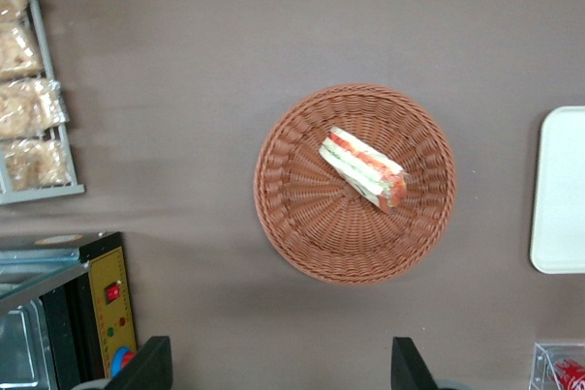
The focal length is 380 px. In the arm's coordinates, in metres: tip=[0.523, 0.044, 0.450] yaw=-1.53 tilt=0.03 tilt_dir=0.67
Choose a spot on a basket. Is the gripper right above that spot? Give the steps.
Basket: pixel (291, 212)
Going straight down, the gripper lands at: (307, 216)
Offset right in the picture ~ -0.027 m
Offset up in the picture ~ 0.006 m
Picture right, in the arm's axes = (cos(yaw), sin(yaw)) = (cos(-1.53), sin(-1.53)) = (0.041, -0.999)
Picture up, in the arm's axes = (-sin(yaw), cos(yaw)) = (0.999, 0.041)
Move = offset right * picture right + offset up * picture up = -0.027 * (0.041, -0.999) + 0.006 * (0.999, 0.041) = (0.005, 0.027) m
New position = tip + move = (0.523, 0.044) + (0.005, 0.027) = (0.528, 0.071) m
Length of the move = sqrt(0.005**2 + 0.027**2) = 0.027 m
Lined up (within 0.02 m)? 0.027 >= 0.02, so no
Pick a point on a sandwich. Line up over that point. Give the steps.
Sandwich: pixel (364, 166)
Going straight down, the gripper lands at: (307, 216)
Offset right in the picture ~ 0.077 m
Offset up in the picture ~ 0.076 m
Picture right, in the arm's axes = (cos(yaw), sin(yaw)) = (cos(-1.53), sin(-1.53)) = (0.041, -0.999)
Picture up, in the arm's axes = (-sin(yaw), cos(yaw)) = (0.999, 0.041)
Move = offset right * picture right + offset up * picture up = 0.077 * (0.041, -0.999) + 0.076 * (0.999, 0.041) = (0.079, -0.074) m
New position = tip + move = (0.523, 0.044) + (0.079, -0.074) = (0.602, -0.030) m
Length of the move = sqrt(0.079**2 + (-0.074)**2) = 0.108 m
Lined up before the move (within 0.02 m)? 0.108 >= 0.02, so no
